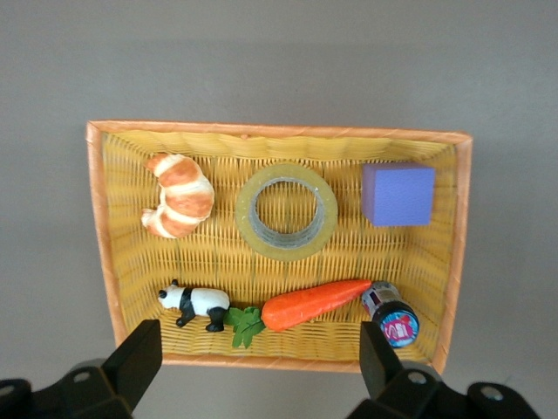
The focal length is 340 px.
To get the basket seen at (419,257) over to the tape, would it have to go right or left in the image?
left
For grasp planning: is the width of the tape less than 6 inches? Reply YES or NO.
YES
